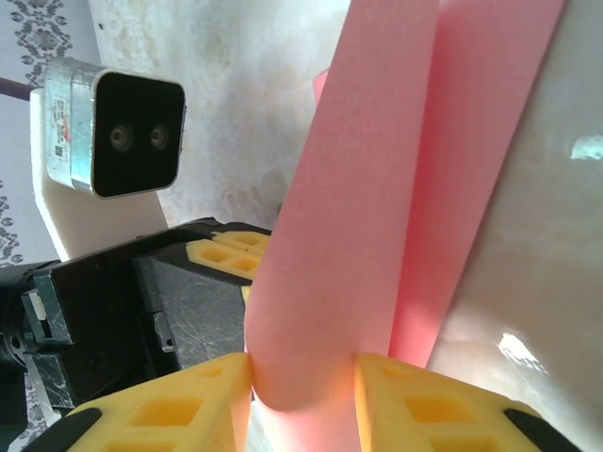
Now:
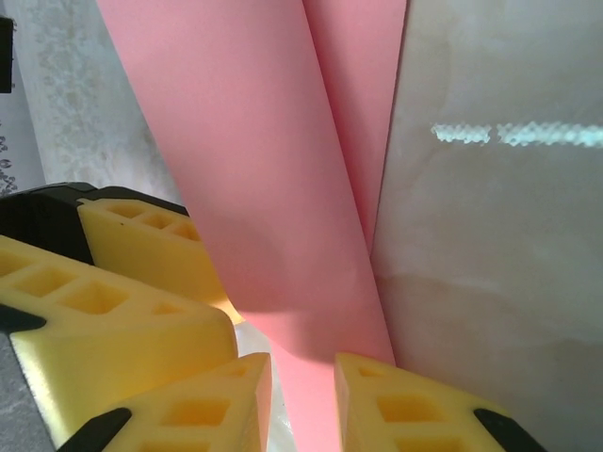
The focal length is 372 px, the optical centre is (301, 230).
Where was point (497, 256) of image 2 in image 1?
[539, 328]
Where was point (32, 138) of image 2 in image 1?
hidden
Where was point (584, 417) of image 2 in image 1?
out of view
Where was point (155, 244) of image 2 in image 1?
hidden
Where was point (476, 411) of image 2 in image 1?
on the gripper
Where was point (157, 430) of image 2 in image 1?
on the gripper
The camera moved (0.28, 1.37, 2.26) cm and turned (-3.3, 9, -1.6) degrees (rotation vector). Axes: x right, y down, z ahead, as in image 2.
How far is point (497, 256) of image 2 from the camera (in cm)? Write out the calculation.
Same point in image 1: (539, 328)
Lens distortion: small
Without the rotation = (539, 328) rotated by (3.3, -9, 1.6) degrees = (459, 304)
Shift in y = 304 - 256 = 48 px
Pixels from centre = 304 - 230 = 74 px
Depth = (focal length * move down - pixels from centre * move ahead) / shift = (372 * 1.37 - 74 * 2.26) / 48 = (509.64 - 167.24) / 48 = 342.4 / 48 = 7.1 cm
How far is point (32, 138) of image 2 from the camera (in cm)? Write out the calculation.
Same point in image 1: hidden, so can't triangulate
Depth by eye ≈ 52.1 cm
